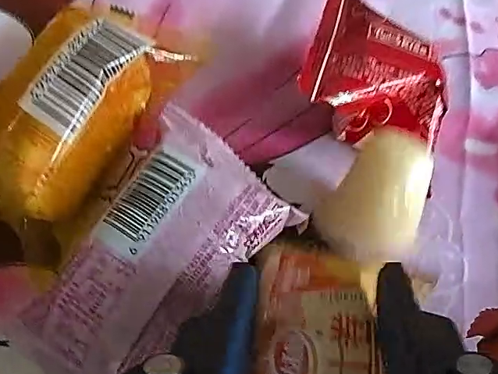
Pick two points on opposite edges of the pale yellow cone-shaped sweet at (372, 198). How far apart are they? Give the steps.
True size ≈ 3.2 cm
Edge pixels: (343, 177), (417, 229)
Size in pixels = sqrt((417 - 343)^2 + (229 - 177)^2) = 90 px
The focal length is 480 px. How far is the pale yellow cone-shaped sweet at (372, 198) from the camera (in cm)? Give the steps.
Distance = focal length * true size / size in pixels = 480 * 3.2 / 90 = 17.1 cm
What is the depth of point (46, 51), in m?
0.141
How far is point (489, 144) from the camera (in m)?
0.233
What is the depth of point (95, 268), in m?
0.125
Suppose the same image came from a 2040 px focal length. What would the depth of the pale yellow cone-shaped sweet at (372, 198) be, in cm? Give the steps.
Distance = focal length * true size / size in pixels = 2040 * 3.2 / 90 = 72.5 cm
